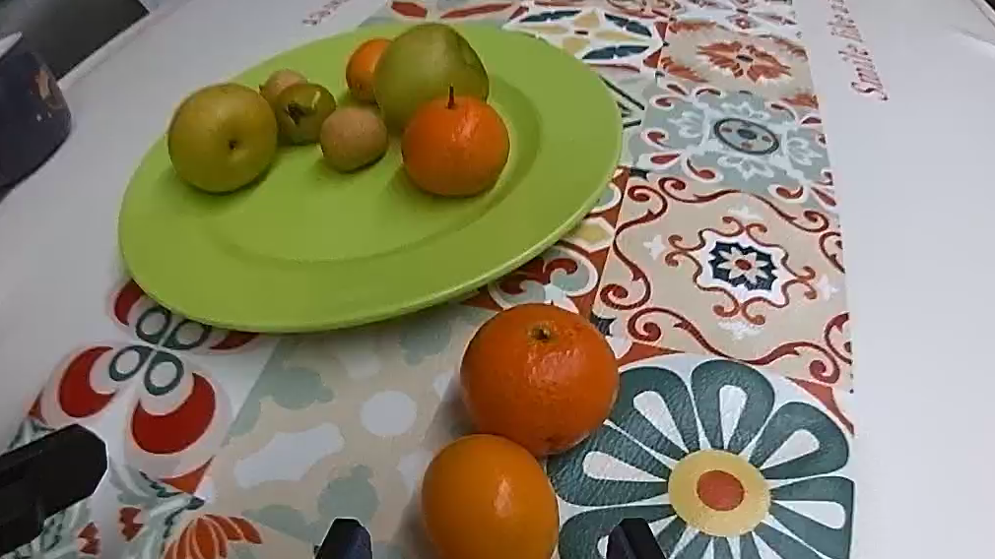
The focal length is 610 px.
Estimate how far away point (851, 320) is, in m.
0.19
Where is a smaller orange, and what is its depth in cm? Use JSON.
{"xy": [488, 503], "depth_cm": 13.4}
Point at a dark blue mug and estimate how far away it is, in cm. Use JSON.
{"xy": [0, 108], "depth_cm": 26.0}
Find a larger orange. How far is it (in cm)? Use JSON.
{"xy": [537, 374], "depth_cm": 14.9}
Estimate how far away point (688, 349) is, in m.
0.19
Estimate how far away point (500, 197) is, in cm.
22.0
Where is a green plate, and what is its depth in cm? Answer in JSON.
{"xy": [307, 250], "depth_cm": 21.8}
